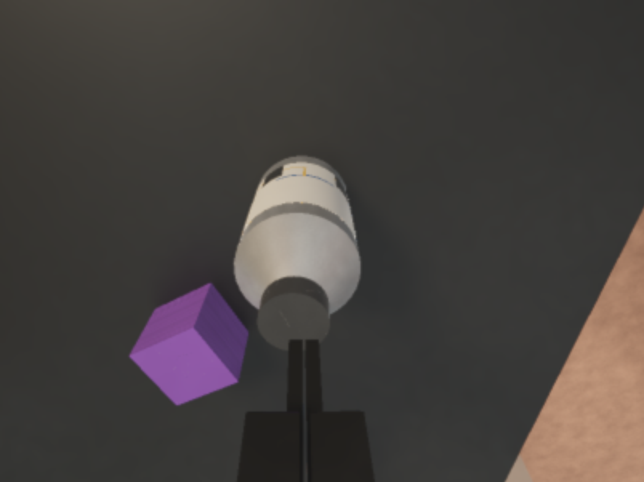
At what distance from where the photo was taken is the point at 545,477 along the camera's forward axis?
1828mm

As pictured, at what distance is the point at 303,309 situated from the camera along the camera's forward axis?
166 mm

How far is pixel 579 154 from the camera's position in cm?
28.1

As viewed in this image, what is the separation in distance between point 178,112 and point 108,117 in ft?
0.15

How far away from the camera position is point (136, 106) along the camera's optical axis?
26.0 centimetres

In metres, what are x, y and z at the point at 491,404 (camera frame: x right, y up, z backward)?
(0.153, -0.150, -0.384)

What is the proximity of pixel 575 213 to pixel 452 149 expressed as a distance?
101 mm

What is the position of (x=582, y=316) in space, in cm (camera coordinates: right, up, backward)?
(20.4, -6.1, -34.0)

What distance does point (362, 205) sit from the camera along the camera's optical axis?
29.4 cm

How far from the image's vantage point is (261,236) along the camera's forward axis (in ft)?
0.63

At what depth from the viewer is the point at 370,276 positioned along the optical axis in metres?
0.32

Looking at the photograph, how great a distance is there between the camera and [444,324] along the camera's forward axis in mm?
342

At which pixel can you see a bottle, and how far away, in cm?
(298, 250), 18.3 cm

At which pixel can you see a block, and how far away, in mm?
[193,345], 277 mm
